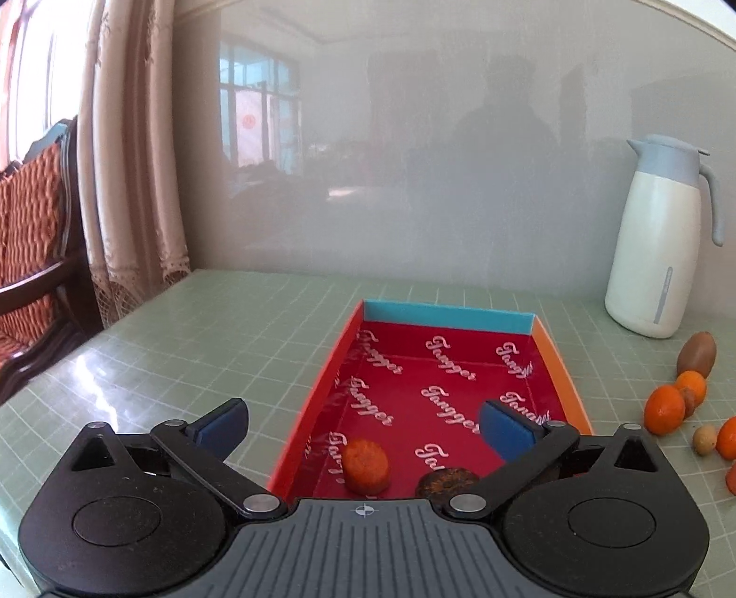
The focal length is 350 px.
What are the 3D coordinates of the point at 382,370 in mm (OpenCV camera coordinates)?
(13, 65, 317)

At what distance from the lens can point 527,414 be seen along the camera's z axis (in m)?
0.256

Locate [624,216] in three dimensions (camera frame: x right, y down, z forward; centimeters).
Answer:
(34.2, -11.5, 36.9)

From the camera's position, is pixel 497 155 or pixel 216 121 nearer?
pixel 497 155

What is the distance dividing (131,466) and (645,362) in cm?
45.2

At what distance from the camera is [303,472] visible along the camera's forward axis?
0.576ft

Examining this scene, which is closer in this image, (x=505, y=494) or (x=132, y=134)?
(x=505, y=494)

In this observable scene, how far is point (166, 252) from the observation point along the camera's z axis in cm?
57.3

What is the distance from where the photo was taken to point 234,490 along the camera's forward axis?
6.1 centimetres

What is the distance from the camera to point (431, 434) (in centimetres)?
24.1

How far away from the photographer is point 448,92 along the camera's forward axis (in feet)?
1.421

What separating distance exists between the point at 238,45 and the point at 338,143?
28.0cm

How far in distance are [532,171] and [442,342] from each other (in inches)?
11.97

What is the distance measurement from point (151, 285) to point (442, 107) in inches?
23.13

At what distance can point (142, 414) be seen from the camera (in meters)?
0.244

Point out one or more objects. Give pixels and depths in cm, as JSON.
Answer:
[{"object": "orange chunk", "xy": [365, 464], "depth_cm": 18.8}]

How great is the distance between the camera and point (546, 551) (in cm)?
4.1
